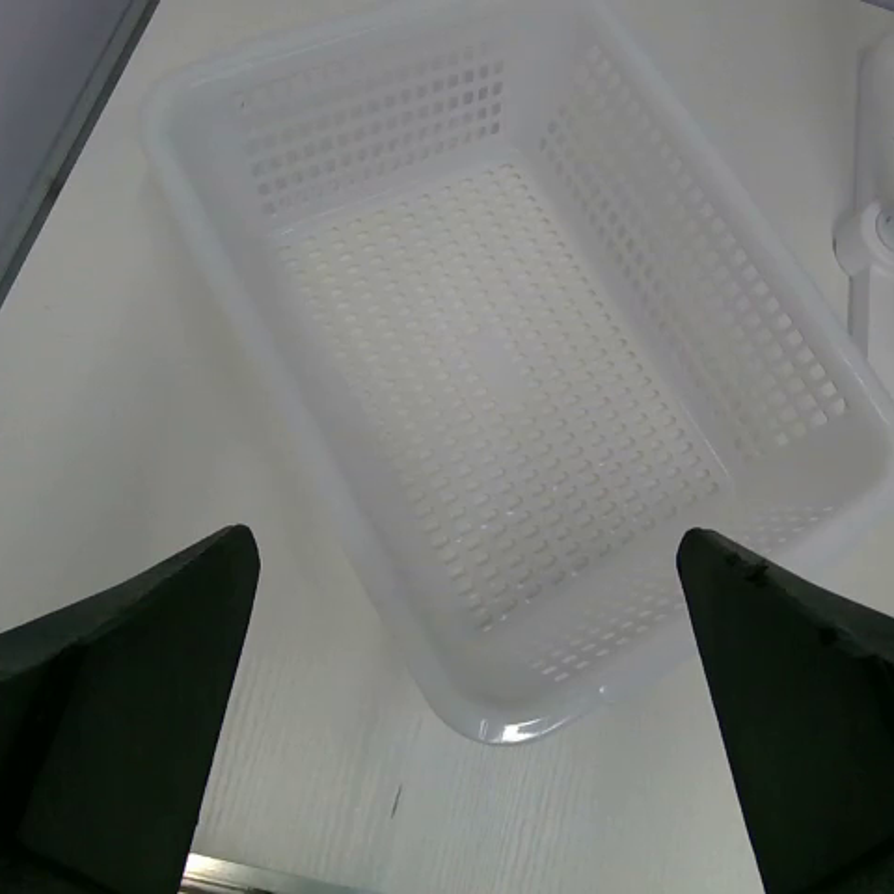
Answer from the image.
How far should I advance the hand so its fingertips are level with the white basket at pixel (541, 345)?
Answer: 0.257 m
